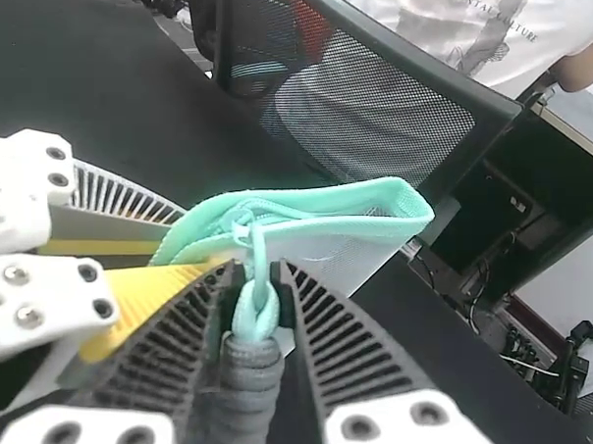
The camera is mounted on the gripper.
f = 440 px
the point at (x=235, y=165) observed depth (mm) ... 536
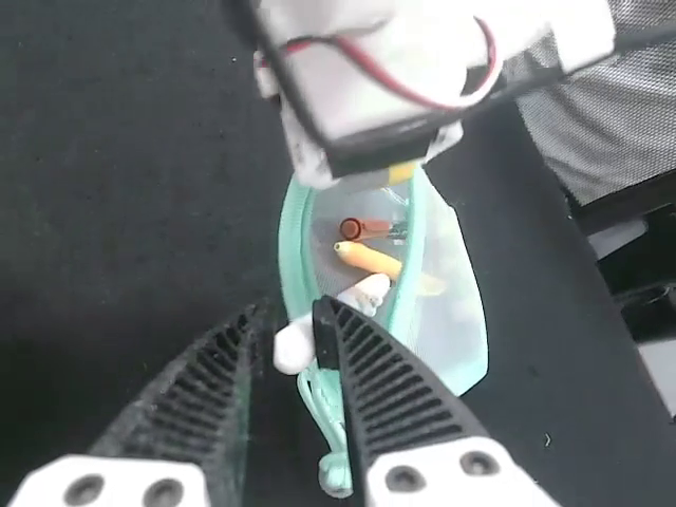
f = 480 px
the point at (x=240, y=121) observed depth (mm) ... 323
